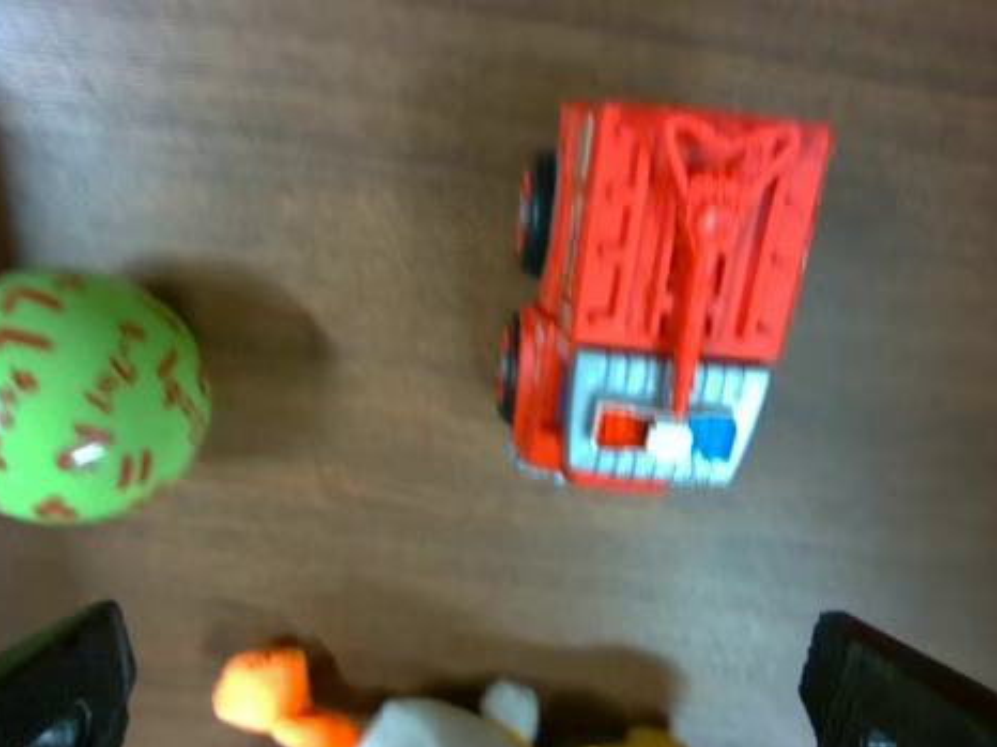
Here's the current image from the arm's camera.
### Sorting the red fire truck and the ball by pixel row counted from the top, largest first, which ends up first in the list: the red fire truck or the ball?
The ball.

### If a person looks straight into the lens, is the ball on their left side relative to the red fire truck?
No.

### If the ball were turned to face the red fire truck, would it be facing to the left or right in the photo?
Right.

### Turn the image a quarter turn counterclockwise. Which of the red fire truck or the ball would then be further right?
The ball.

